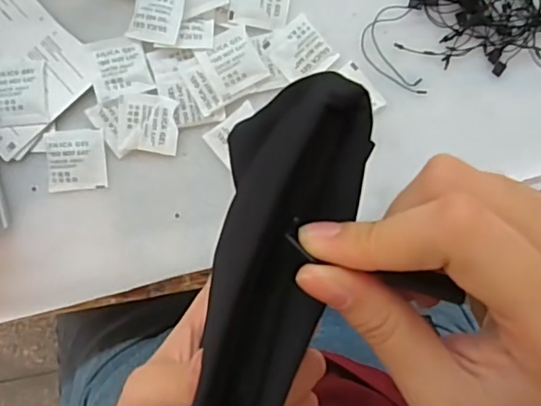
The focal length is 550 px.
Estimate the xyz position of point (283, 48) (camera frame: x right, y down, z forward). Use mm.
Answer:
(10, -109, 384)

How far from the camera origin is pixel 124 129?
383 mm

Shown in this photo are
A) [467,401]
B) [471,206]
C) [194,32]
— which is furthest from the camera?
[194,32]

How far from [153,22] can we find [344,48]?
0.13 metres

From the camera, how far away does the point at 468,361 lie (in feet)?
0.53

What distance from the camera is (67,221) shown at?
1.292ft

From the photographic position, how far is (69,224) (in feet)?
1.29

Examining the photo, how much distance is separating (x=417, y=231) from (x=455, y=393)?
0.183ft

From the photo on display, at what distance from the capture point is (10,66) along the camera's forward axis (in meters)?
0.39

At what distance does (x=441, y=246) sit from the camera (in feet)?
0.43

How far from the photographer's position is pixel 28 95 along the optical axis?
0.39 metres

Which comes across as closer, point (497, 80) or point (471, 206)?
point (471, 206)

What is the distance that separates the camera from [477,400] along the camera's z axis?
157 millimetres

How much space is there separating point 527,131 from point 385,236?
30.2 cm

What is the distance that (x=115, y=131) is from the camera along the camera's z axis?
0.39 m

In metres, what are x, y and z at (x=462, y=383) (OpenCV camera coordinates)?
(0.056, 0.052, 0.157)

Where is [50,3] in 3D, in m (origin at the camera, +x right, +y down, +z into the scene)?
(-0.152, -0.139, 0.389)

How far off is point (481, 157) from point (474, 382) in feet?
0.88

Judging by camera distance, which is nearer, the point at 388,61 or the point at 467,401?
the point at 467,401

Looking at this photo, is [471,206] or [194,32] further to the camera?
[194,32]

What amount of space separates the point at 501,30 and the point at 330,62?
0.13m

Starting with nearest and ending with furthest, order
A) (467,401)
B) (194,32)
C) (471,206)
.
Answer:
(471,206), (467,401), (194,32)

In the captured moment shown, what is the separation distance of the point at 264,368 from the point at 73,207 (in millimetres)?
259
